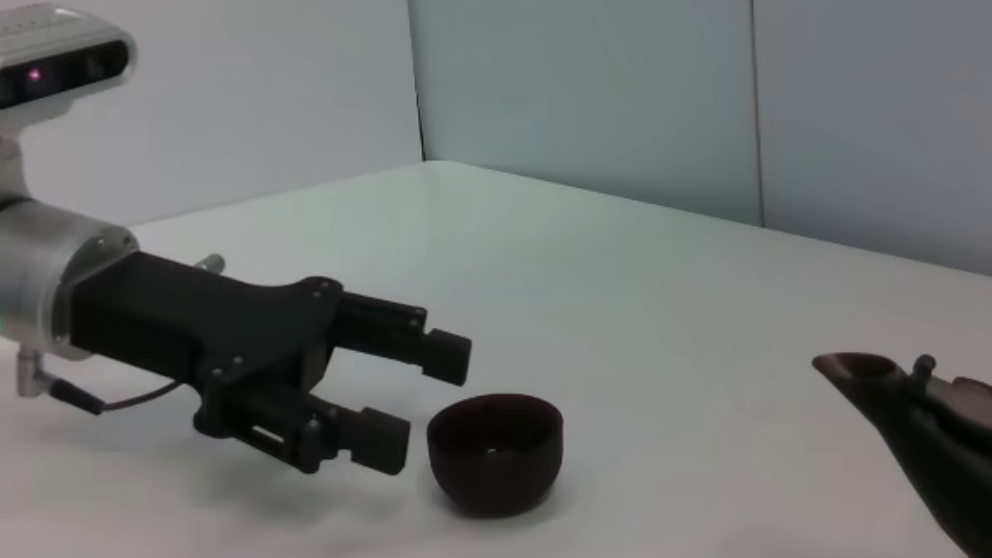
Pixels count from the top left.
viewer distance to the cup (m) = 0.407
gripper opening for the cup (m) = 0.049
